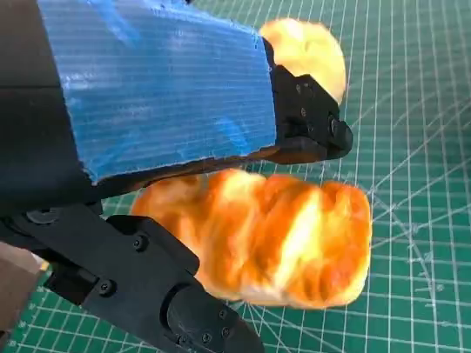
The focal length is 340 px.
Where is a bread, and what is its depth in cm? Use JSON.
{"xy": [279, 239], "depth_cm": 13.3}
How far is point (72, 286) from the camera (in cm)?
7.5
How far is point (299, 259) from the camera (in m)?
0.13
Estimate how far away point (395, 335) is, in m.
0.15
